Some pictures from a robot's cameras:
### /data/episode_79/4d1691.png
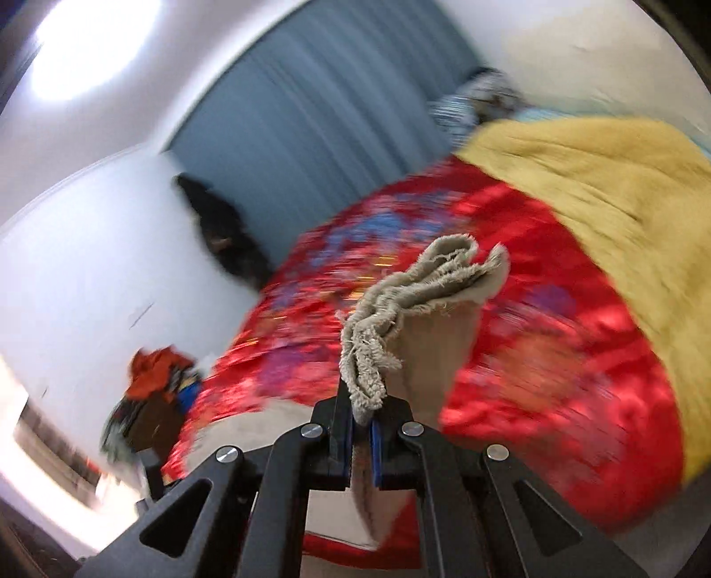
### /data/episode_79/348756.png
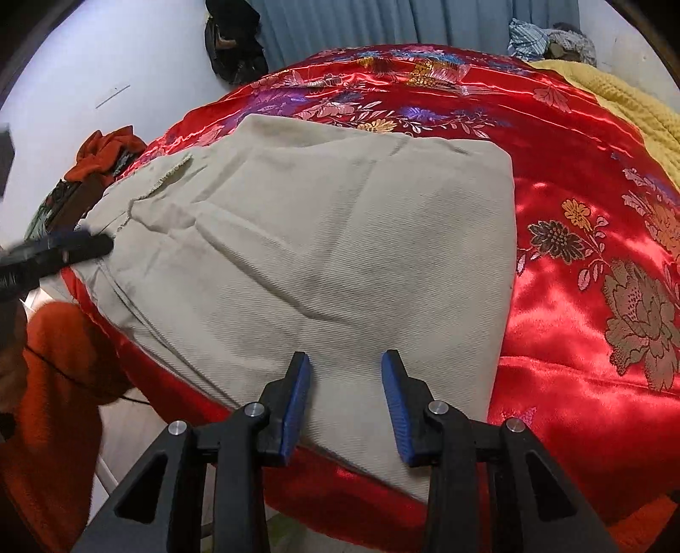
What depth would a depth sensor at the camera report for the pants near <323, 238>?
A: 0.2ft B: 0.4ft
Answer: B
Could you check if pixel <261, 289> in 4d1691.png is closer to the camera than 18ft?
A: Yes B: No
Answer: A
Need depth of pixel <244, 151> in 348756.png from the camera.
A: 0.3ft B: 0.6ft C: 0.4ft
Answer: B
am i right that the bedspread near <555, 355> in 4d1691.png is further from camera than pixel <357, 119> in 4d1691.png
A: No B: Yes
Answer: A
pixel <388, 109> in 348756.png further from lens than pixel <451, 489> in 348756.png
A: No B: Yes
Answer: B
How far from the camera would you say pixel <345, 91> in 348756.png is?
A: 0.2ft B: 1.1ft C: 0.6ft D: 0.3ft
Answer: B
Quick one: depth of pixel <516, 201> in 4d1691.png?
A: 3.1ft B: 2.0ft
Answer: B
